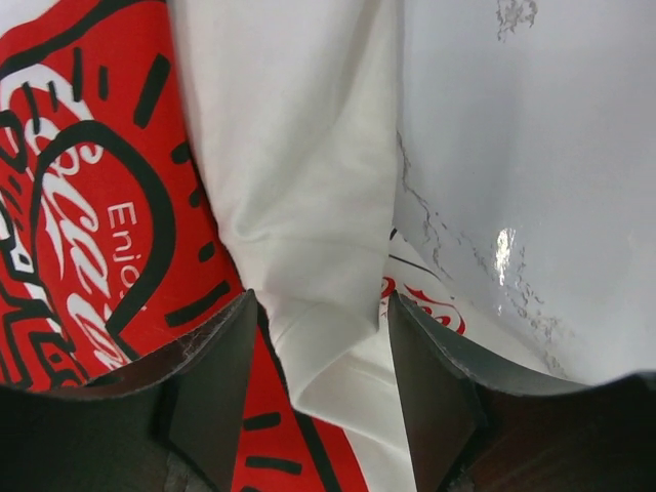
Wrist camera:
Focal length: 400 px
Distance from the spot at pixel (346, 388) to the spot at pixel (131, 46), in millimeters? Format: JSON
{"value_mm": 153}
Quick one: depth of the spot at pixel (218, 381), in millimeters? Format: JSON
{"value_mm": 96}
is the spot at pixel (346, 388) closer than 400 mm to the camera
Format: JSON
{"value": true}
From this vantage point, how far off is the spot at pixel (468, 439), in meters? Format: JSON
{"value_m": 0.065}
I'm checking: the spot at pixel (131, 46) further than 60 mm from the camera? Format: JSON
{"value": true}
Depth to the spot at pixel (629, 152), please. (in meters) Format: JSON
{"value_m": 0.132}
